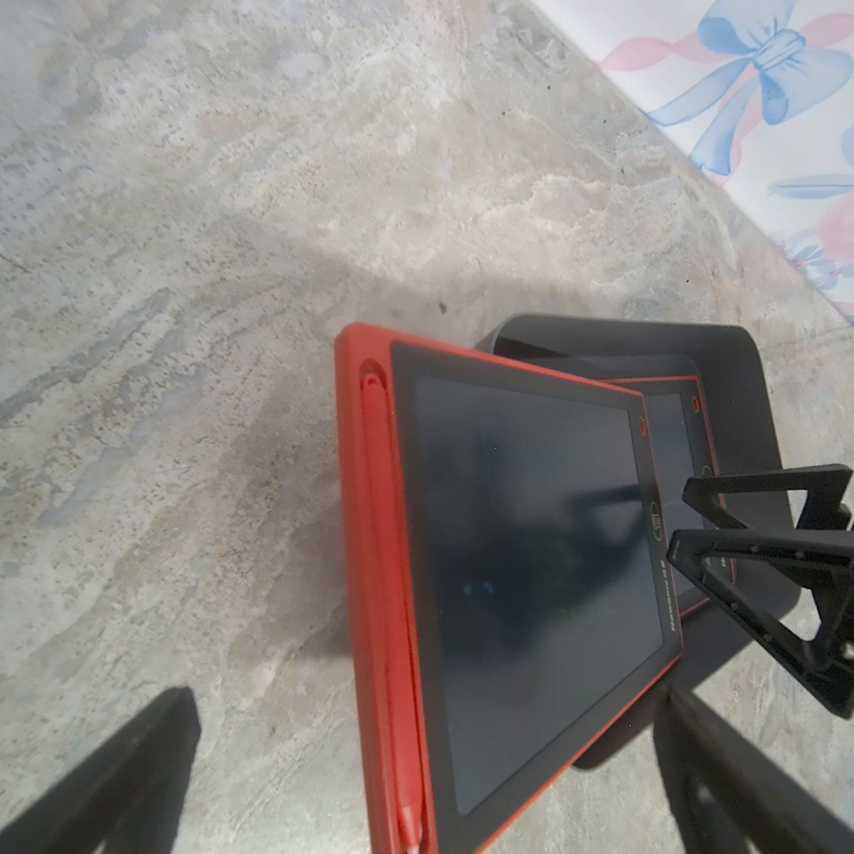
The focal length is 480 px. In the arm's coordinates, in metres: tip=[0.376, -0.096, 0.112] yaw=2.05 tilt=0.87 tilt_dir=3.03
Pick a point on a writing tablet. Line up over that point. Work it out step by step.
Writing tablet: pixel (511, 579)
Going straight down, the gripper lands at: (395, 689)
Gap right in the image ≈ 0.045 m
Gap up in the image ≈ 0.020 m
Image right, in the arm's axes = (cos(yaw), sin(yaw)) = (cos(2.05), sin(2.05)) = (-0.461, 0.887)
Image up, in the arm's axes = (-sin(yaw), cos(yaw)) = (-0.887, -0.461)
Move = gap right * image right + gap up * image up = 0.045 * (-0.461, 0.887) + 0.020 * (-0.887, -0.461) = (-0.038, 0.031) m
Goal = tip + move = (0.376, -0.096) + (-0.038, 0.031) = (0.338, -0.065) m
Length of the move = sqrt((-0.038)^2 + 0.031^2) = 0.049 m
Already lined up (within 0.02 m)? 0.049 >= 0.02, so no
